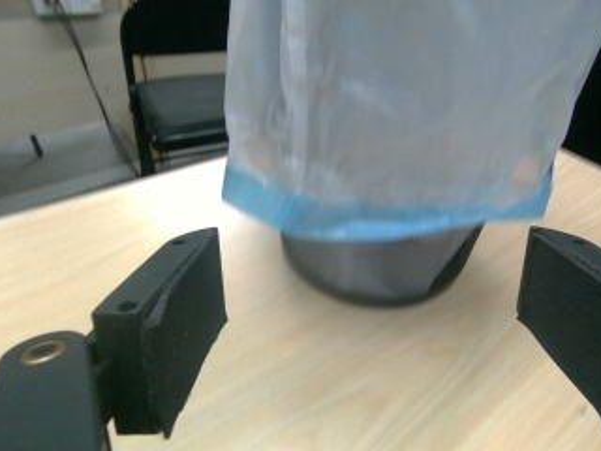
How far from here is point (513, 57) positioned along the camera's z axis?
0.194 meters

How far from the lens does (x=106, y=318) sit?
0.217 ft

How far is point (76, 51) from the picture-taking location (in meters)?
1.297

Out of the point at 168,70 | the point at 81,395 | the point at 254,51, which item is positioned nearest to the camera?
the point at 81,395

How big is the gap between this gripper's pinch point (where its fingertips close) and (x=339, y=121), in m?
0.135

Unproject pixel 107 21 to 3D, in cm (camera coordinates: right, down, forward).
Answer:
(-59.5, -63.4, 130.7)

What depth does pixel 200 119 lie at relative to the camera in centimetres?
112.8

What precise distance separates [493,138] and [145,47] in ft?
3.053

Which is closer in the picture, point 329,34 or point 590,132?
point 329,34

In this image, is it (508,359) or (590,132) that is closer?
(508,359)

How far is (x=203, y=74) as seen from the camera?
4.559ft

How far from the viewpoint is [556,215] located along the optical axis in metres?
0.473

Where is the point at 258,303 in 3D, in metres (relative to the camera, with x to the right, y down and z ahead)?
(-0.035, 0.067, 0.353)

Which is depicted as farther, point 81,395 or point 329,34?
point 329,34

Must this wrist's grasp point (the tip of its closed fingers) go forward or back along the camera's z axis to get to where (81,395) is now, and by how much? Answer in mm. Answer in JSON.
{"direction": "back", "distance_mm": 57}

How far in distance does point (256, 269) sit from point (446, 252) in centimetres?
17.1

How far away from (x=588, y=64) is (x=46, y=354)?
265 millimetres

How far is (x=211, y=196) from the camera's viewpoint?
1.544 ft

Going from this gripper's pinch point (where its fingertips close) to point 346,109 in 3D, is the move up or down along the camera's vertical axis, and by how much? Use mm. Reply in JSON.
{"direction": "up", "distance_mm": 71}

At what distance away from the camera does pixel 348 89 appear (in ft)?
0.713

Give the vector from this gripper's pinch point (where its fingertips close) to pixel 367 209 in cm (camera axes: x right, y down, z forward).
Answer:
(2.6, -1.8, 15.1)

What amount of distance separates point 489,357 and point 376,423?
113 mm

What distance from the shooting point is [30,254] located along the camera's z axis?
15.28 inches

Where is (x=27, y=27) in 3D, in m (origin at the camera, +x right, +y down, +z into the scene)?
(-0.763, -0.556, 1.196)

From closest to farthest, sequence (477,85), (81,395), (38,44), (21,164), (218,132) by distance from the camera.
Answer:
(81,395) < (477,85) < (218,132) < (38,44) < (21,164)

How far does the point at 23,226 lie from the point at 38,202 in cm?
123.6

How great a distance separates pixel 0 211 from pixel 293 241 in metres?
1.459
